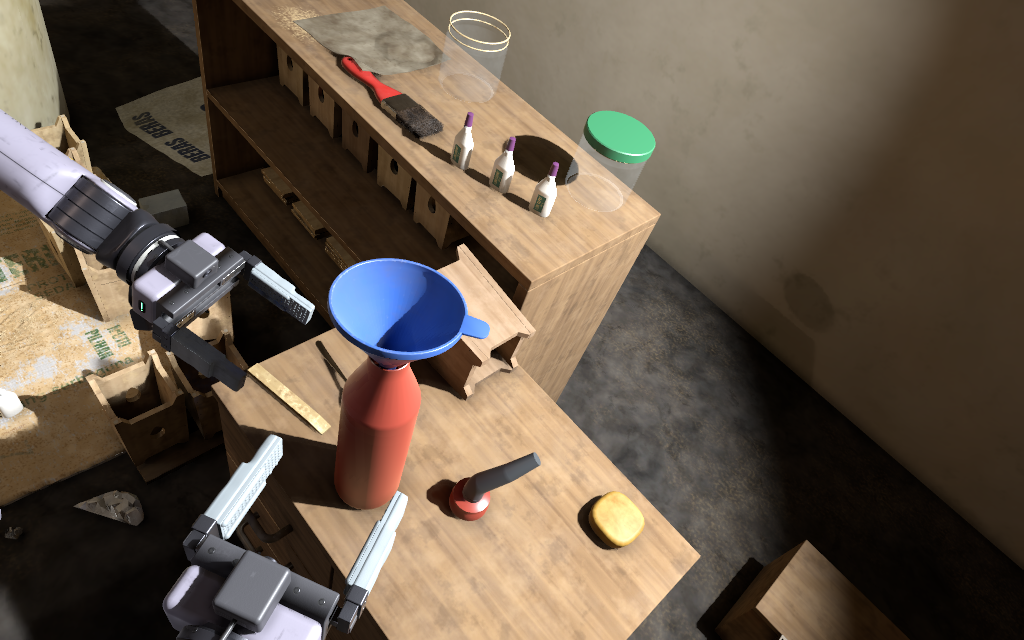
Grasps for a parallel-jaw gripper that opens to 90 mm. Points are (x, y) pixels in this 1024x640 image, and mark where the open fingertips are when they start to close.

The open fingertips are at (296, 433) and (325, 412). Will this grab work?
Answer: No

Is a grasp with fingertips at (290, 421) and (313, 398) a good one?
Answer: Yes

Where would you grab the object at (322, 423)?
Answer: [[276, 408], [302, 388]]

